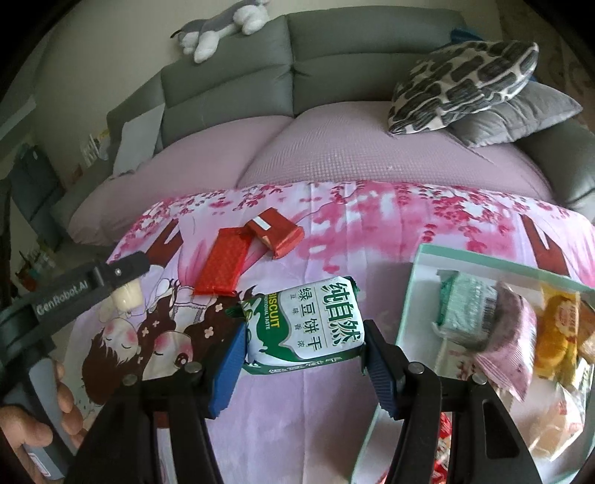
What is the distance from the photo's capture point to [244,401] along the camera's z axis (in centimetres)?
18.1

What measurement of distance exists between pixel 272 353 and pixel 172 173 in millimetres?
733

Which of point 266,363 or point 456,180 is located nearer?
point 266,363

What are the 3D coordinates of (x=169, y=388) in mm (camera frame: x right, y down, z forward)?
(-47, 45, 62)

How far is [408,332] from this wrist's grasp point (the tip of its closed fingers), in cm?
11.5

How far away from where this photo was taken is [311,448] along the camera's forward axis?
0.472 feet

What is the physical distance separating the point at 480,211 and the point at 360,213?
18.2 centimetres

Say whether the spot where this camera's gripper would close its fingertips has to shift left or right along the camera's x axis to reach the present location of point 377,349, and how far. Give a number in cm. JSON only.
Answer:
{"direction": "right", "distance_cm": 3.0}

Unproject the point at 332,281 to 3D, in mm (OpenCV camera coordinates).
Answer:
(16, 10, 117)

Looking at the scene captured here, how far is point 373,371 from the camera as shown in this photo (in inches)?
3.54

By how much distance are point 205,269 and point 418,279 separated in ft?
0.83

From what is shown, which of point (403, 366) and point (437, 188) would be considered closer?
point (403, 366)

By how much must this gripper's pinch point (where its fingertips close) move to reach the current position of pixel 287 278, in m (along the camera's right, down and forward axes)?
(-0.017, -0.019, 0.129)

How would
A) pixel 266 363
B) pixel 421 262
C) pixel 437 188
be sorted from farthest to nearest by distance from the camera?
pixel 437 188 > pixel 421 262 > pixel 266 363

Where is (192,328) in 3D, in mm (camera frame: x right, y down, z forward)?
(-129, 78, 242)

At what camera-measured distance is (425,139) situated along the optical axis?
1.213ft

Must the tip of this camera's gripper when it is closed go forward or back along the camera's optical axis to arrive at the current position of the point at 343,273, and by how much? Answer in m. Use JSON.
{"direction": "forward", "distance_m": 0.116}

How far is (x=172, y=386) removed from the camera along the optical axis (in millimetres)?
60

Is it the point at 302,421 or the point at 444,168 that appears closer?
the point at 302,421

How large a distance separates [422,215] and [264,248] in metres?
0.21

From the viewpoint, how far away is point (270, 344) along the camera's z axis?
103mm

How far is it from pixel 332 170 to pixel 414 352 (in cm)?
33.2

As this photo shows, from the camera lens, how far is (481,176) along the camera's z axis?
293 mm

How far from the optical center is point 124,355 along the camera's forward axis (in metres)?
0.23

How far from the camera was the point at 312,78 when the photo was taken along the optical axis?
680 mm

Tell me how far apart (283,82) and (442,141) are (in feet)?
2.35

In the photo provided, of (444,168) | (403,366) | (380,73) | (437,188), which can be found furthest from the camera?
(380,73)
